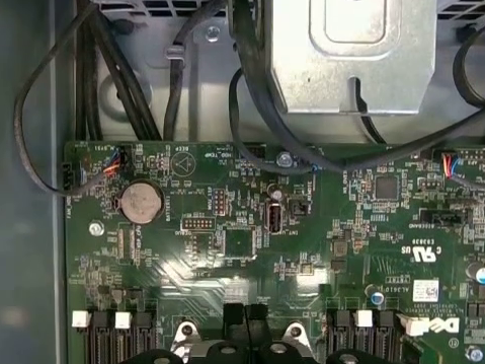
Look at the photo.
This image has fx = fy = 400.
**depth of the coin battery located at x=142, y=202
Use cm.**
around 19.6 cm

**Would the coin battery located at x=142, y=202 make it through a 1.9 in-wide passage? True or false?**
true

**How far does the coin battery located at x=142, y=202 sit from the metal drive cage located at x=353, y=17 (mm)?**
around 127 mm

